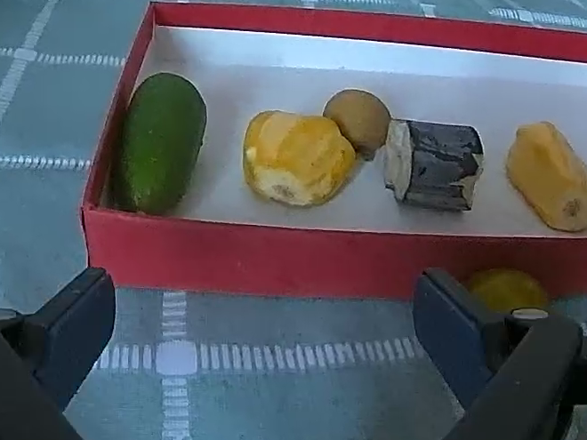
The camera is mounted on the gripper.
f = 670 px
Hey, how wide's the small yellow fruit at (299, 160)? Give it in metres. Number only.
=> 0.05
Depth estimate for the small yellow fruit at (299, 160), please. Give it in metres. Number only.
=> 0.26
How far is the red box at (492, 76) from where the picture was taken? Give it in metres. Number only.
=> 0.38
